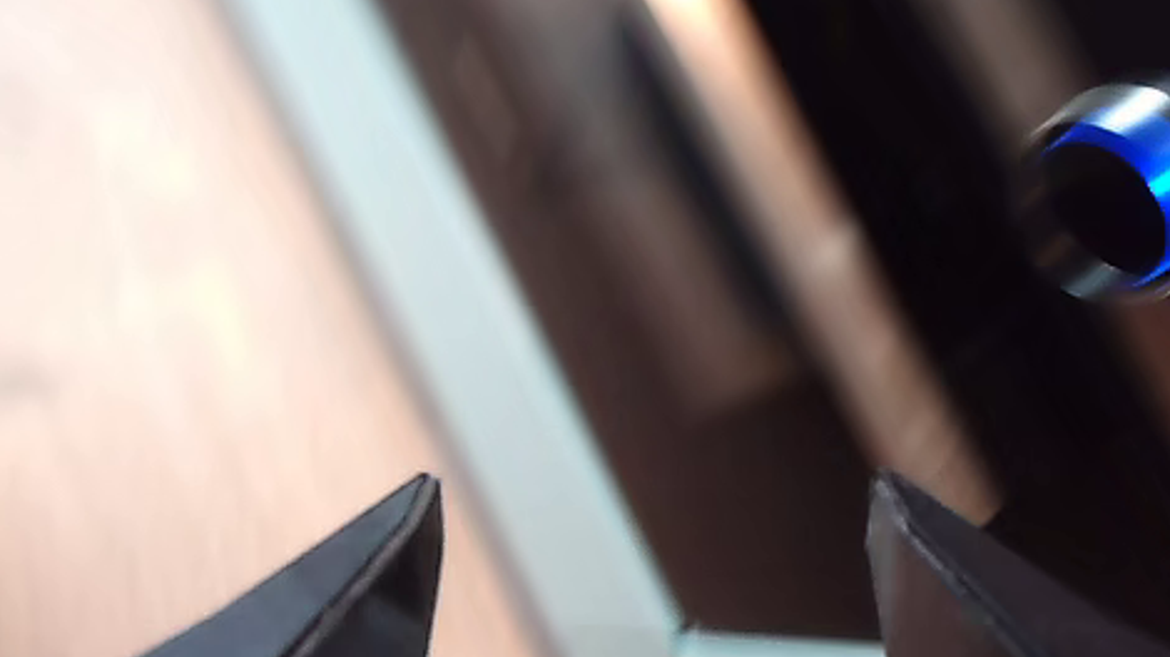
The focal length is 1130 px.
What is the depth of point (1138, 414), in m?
0.302
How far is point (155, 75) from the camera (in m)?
0.620
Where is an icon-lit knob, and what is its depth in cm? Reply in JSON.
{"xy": [1128, 202], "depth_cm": 26.7}
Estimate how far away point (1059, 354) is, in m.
0.314
